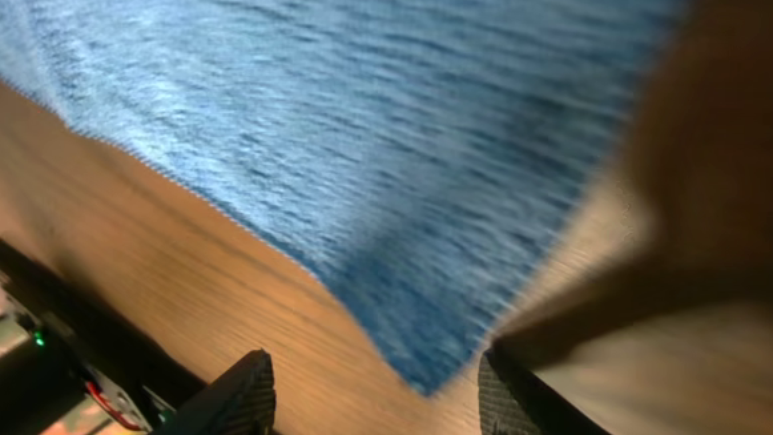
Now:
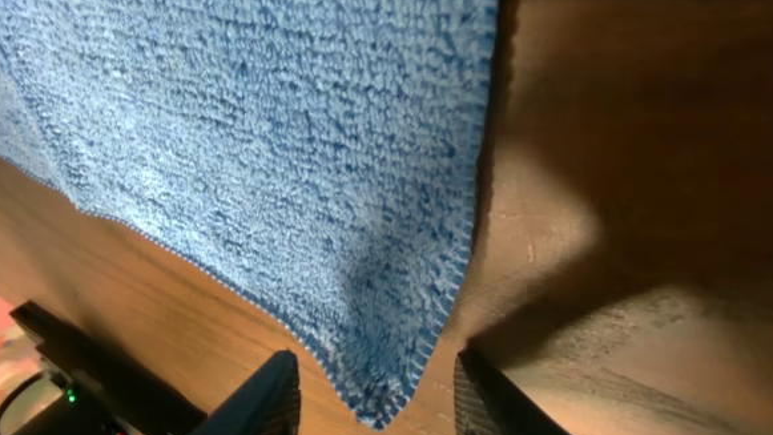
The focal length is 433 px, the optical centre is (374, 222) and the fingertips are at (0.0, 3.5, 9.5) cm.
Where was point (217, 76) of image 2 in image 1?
out of view
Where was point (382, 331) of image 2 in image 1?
[437, 285]
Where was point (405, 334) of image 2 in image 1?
[467, 290]
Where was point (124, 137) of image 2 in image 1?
[136, 37]
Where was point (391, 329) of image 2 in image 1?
[450, 282]
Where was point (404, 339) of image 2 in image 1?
[467, 296]
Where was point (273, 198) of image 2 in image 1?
[323, 118]
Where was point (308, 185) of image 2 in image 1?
[375, 99]
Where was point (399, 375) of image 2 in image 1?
[458, 338]
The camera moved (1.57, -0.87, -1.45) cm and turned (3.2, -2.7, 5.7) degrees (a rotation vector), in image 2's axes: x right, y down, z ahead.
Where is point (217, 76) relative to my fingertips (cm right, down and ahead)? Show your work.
Same point in image 1: out of view, so can't triangulate
Estimated depth ~ 8.5 cm
Right of the camera = (x - centre x) * depth / focal length = (217 - 374) * 8.5 / 433 = -3.1 cm
Down from the camera = (y - centre y) * depth / focal length = (76 - 222) * 8.5 / 433 = -2.9 cm
Offset = (right, down, depth) - fingertips = (-3.1, -2.9, 8.5) - (0.0, 3.5, 9.5) = (-3.1, -6.4, -1.0) cm
Is that point where the fingertips would close? no
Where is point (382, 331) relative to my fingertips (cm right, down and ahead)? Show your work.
Same point in image 1: (437, 285)
Lens distortion: small
Without the rotation = (437, 285) rotated by (-3.2, 2.7, -5.7) degrees = (466, 303)
Parallax in x = 466 - 382 = 84 px
Pixels from centre = 466 - 374 = 92 px
Depth = (focal length * move right - pixels from centre * move ahead) / parallax = (433 * 1.57 - 92 * (-1.45)) / 84 = (679.81 - (-133.4)) / 84 = 813.21 / 84 = 9.7 cm
Right of the camera = (x - centre x) * depth / focal length = (382 - 374) * 9.7 / 433 = 0.2 cm
Down from the camera = (y - centre y) * depth / focal length = (331 - 222) * 9.7 / 433 = 2.4 cm
Offset = (right, down, depth) - fingertips = (0.2, 2.4, 9.7) - (0.0, 3.5, 9.5) = (0.2, -1.1, 0.2) cm
Is that point where the fingertips would close? maybe
